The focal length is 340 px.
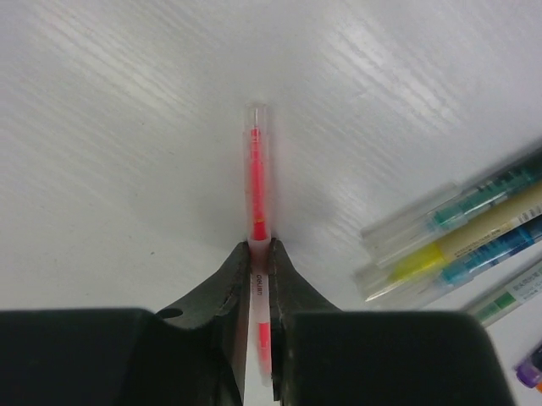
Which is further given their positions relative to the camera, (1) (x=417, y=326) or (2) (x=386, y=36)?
(2) (x=386, y=36)

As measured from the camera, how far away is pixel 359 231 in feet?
0.474

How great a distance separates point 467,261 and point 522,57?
79 millimetres

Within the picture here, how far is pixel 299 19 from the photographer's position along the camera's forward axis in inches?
4.21

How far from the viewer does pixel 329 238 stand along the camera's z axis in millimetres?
147

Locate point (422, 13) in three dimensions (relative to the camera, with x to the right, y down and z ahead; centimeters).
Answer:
(4.7, -6.1, 10.4)

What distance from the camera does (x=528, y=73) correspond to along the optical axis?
0.111 meters

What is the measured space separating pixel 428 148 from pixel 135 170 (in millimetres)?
115

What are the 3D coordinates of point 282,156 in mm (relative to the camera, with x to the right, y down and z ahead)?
(4, -19, 130)

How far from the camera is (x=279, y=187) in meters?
0.136

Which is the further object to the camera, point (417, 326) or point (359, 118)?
point (359, 118)

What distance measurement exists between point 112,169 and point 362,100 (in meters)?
0.102

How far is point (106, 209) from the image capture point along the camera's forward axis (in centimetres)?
14.6

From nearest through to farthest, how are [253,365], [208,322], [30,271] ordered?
[208,322] < [30,271] < [253,365]

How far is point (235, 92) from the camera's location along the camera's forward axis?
11.9cm

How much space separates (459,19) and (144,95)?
0.356ft

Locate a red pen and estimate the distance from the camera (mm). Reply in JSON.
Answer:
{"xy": [257, 194], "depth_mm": 137}

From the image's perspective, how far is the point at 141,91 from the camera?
0.121 meters
